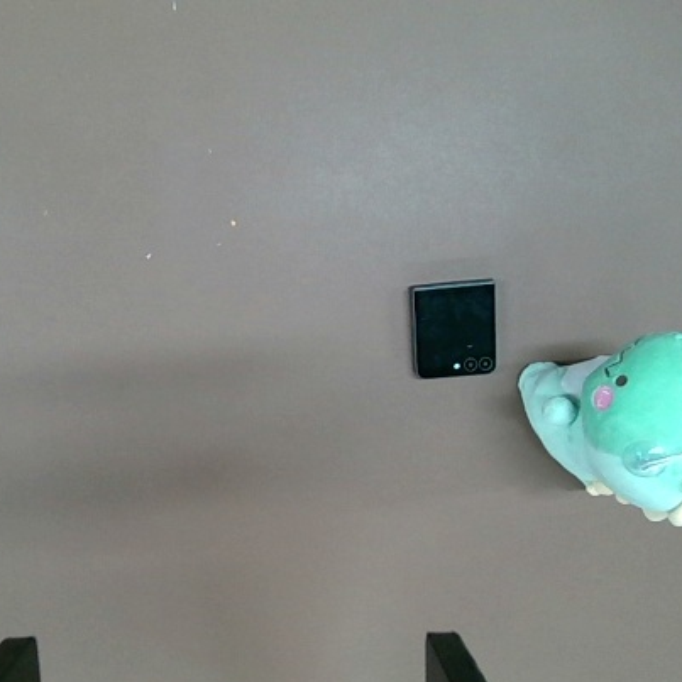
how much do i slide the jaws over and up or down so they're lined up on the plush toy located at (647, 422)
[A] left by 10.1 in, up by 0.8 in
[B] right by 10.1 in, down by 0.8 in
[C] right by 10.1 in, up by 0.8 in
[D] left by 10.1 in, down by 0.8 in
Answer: C
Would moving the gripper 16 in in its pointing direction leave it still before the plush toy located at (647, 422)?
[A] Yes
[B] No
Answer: B
